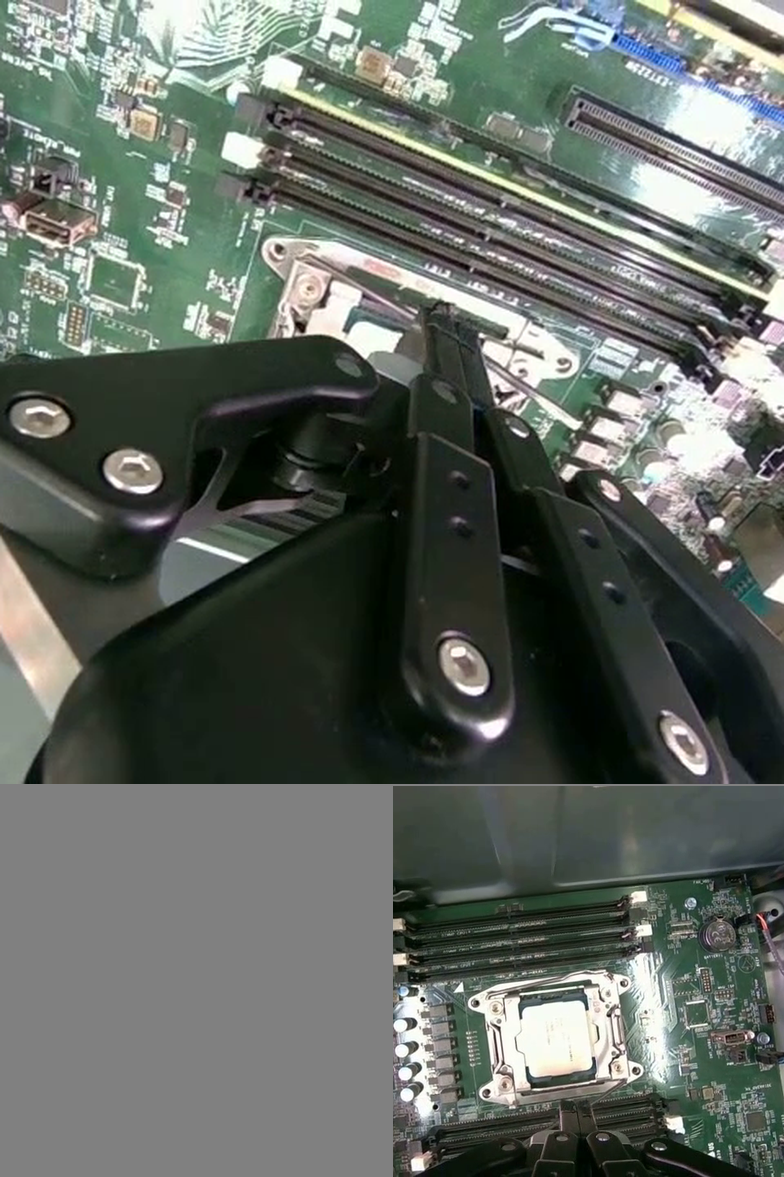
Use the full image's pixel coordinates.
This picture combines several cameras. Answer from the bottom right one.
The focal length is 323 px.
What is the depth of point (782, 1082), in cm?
22.3
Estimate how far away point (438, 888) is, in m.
0.189
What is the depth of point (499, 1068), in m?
0.195
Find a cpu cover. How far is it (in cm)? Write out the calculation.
Pixel: (610, 1031)
Opposite edges: (488, 1047), (624, 1028)
Span in the image = √((624 - 488)² + (1047 - 1028)²) = 137 px
Physical span ≈ 8.4 cm
Depth = focal length · physical span / span in the image = 323 · 8.4 / 137 = 19.8 cm
